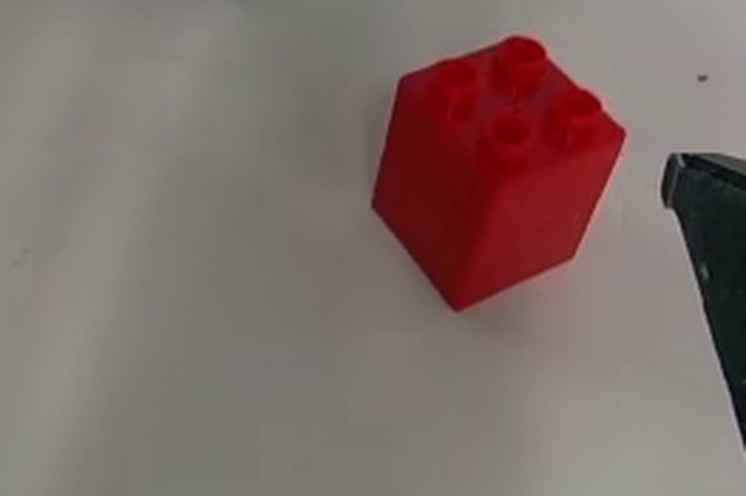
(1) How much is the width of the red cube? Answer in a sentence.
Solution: I'd estimate 0.047m.
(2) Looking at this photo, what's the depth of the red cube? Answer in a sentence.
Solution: That's 0.194m.
